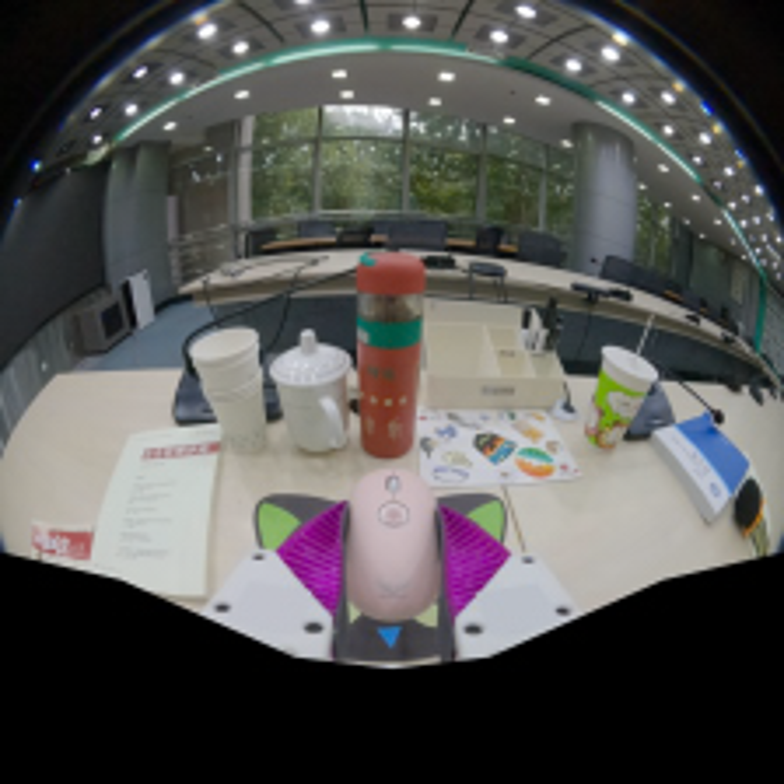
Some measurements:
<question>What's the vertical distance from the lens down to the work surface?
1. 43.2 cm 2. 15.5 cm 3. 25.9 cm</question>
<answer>3</answer>
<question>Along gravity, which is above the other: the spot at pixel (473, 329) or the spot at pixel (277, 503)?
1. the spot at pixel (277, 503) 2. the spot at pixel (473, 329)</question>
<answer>2</answer>
